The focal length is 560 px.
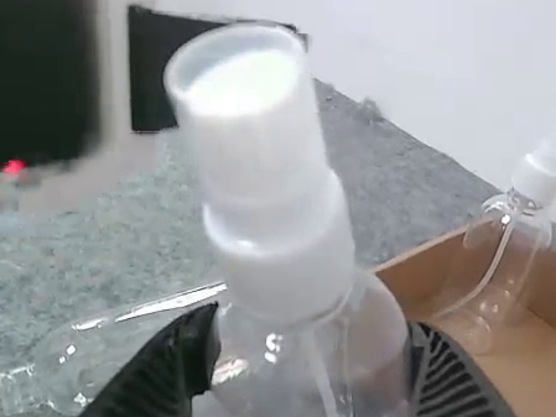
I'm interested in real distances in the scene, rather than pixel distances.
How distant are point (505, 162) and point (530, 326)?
0.640 feet

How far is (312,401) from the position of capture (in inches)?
4.28

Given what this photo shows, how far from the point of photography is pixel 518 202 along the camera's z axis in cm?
27.8

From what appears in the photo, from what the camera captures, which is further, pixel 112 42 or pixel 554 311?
pixel 554 311

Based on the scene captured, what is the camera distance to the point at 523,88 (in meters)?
0.471

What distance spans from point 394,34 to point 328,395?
0.513 m

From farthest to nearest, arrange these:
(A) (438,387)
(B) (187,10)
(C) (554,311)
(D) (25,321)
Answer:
(B) (187,10) > (C) (554,311) > (D) (25,321) > (A) (438,387)

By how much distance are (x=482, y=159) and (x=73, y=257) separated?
36.9 centimetres

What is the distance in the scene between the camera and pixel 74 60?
0.345 feet

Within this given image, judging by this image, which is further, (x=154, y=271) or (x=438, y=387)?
(x=154, y=271)

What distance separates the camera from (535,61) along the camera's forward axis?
0.457 meters

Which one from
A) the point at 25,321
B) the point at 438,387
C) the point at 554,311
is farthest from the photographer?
the point at 554,311

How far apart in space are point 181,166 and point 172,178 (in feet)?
0.067

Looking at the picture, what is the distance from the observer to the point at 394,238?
414 millimetres

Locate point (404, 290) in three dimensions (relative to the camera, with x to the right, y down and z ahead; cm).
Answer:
(7.4, 4.8, 32.3)

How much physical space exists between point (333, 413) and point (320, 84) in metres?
0.566

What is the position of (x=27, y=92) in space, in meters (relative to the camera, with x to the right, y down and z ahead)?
(-0.043, -0.020, 0.102)

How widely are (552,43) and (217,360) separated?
43.6cm

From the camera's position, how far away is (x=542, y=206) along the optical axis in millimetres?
270

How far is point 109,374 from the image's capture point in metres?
0.285

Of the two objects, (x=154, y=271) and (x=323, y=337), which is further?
(x=154, y=271)

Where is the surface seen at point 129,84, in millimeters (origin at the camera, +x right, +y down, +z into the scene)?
(-29, -25, 114)

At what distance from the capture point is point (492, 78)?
490 millimetres
